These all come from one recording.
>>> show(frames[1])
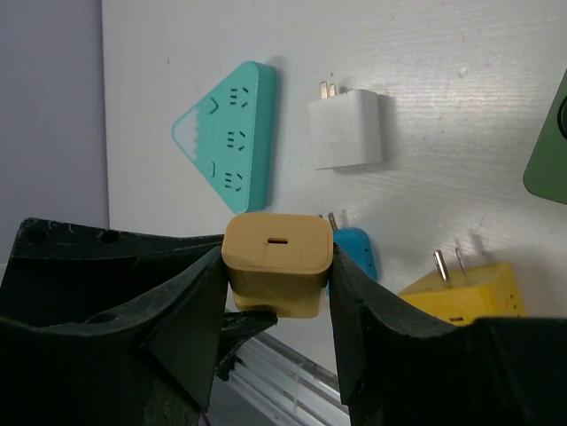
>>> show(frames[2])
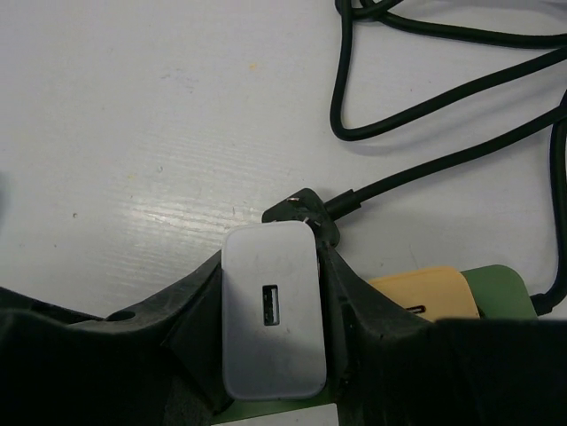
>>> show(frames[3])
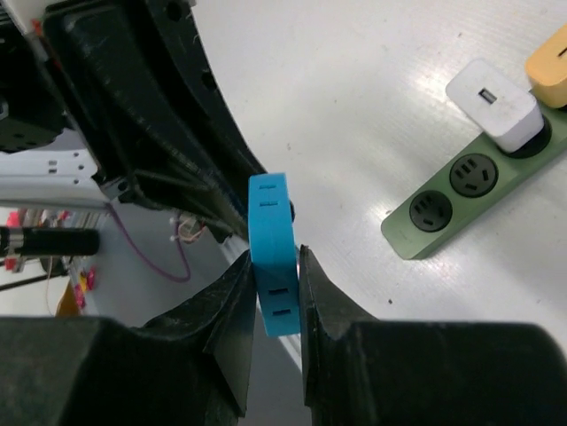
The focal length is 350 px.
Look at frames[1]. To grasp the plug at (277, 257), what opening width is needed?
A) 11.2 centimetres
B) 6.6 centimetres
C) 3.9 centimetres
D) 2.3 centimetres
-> C
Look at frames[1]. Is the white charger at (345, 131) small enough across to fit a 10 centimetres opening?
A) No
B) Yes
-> B
